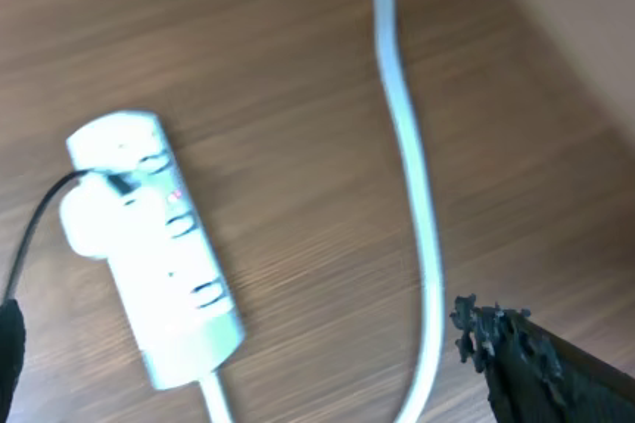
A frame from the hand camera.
From the tips of the fingers, how far forward along the approach axis is the socket near (156, 260)? Measure in metres.
About 0.210 meters.
lateral delta fingertips to the socket near (156, 260)
Measure in metres.
Left: 0.072 meters.
